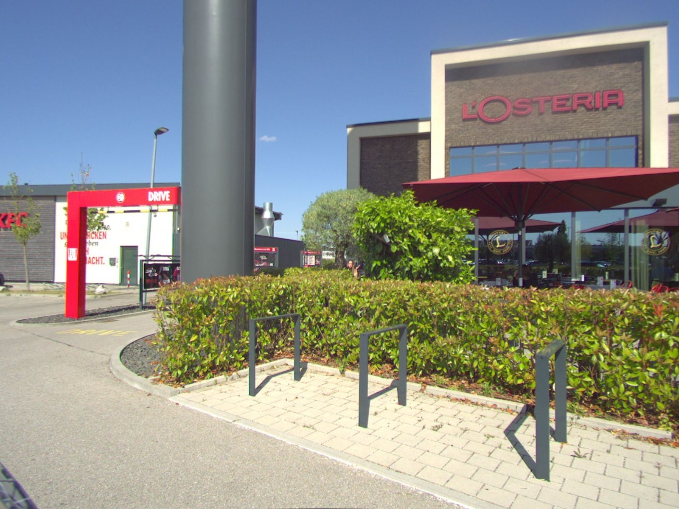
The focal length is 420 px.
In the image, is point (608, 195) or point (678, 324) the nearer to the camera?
point (678, 324)

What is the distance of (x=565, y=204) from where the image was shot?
1030 cm

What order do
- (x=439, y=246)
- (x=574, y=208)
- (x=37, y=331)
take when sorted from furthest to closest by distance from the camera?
(x=574, y=208) > (x=37, y=331) > (x=439, y=246)

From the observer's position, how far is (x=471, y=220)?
6378 mm

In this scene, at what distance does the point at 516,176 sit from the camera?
704cm

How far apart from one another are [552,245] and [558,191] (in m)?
12.1

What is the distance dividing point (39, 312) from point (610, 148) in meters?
20.5

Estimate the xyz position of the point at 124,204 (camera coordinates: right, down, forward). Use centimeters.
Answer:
(-534, -121, 1034)

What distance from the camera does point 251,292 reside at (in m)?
5.39

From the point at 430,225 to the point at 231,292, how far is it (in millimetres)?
2989

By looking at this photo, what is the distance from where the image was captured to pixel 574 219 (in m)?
12.2

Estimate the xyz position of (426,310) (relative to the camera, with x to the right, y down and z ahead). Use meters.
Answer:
(1.03, 0.64, 5.03)

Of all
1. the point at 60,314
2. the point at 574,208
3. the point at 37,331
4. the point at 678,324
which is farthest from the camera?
the point at 60,314

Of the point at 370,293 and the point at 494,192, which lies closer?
the point at 370,293

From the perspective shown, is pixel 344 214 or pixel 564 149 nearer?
pixel 344 214

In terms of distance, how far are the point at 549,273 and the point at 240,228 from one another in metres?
18.4

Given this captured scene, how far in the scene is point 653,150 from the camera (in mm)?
15018

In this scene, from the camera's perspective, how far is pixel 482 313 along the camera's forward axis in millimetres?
4535

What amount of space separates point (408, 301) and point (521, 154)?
14008 millimetres

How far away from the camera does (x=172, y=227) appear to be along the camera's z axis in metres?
23.8

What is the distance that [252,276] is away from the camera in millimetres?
5794

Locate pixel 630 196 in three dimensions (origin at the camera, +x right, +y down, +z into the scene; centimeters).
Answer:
(580, -112, 868)

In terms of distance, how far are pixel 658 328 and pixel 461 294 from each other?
1719mm
